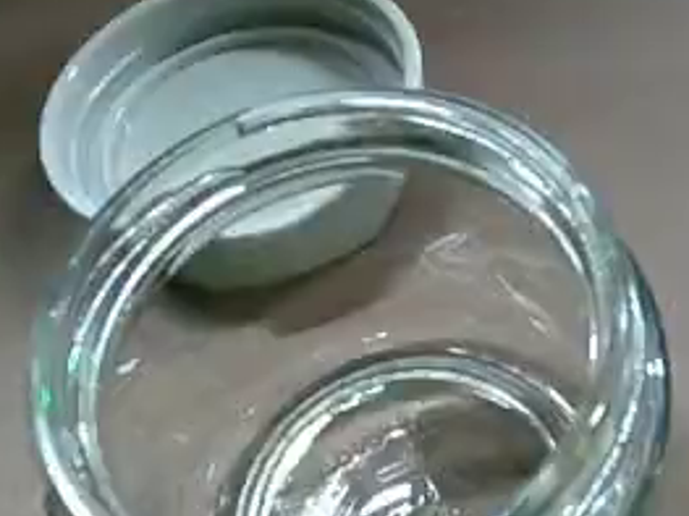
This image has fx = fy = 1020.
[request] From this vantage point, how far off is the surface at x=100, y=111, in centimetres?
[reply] about 24 centimetres
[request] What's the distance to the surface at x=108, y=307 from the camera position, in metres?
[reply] about 0.14 metres
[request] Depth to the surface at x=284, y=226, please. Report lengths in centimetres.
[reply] about 20 centimetres
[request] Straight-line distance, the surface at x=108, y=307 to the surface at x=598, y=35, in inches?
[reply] about 6 inches
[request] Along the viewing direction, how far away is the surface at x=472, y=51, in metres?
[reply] about 0.25 metres
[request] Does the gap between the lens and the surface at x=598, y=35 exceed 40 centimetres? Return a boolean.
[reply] false
